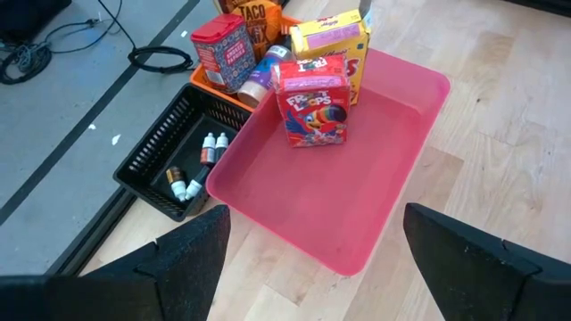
Answer right or left: which side of the orange basket near (x=199, y=80) is the gripper on in the image? Return JSON.
Answer: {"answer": "right"}
Which side should the gripper move toward to increase its distance from the red container near (x=220, y=38)? Return JSON.
Answer: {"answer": "right"}
To head to the yellow carton near (x=330, y=36), should the black basket near (x=194, y=116) move down or up in the image? Return JSON.
Answer: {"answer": "up"}
Does the black basket near (x=194, y=116) appear to the left of the jaws? Return JSON.
Answer: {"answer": true}
